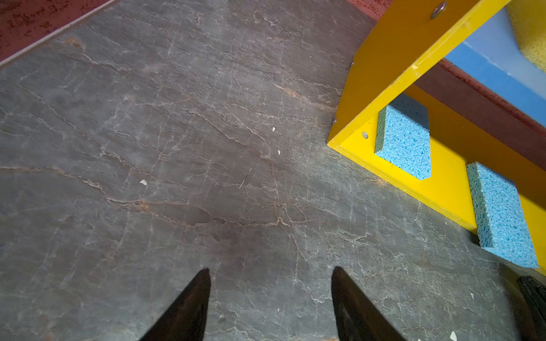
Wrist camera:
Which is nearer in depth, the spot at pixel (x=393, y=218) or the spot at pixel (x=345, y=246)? The spot at pixel (x=345, y=246)
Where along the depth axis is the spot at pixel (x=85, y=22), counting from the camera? Roughly 21.1 cm
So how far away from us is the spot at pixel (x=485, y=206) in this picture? Roughly 25.9 cm
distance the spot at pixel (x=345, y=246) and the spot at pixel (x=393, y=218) Roughly 8.2 cm
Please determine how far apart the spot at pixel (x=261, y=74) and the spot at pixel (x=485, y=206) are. Roughly 34.4 cm
